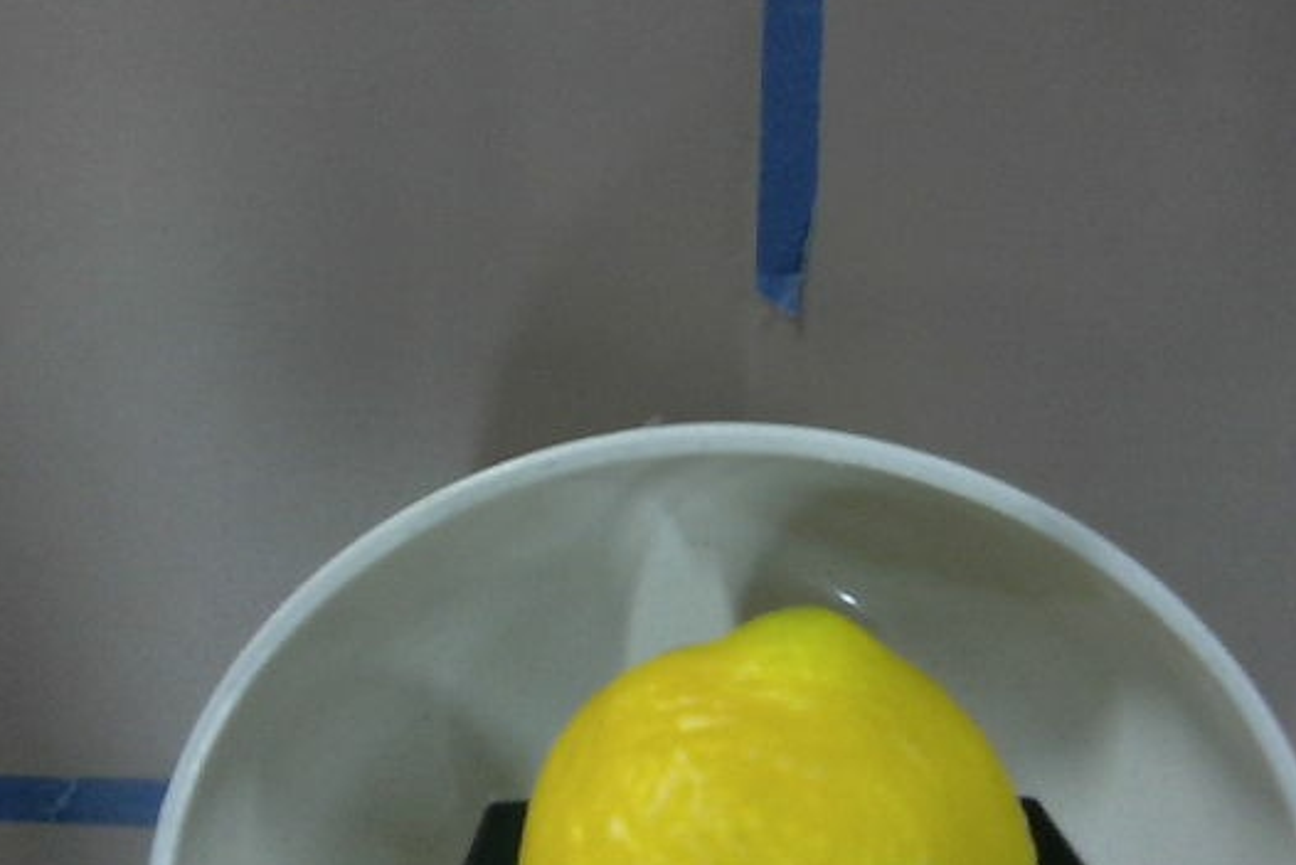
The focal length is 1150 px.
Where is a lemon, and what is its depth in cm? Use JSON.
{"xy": [777, 839], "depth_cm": 12.5}
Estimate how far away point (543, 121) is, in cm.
19.4
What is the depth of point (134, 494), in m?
0.211
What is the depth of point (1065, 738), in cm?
20.7
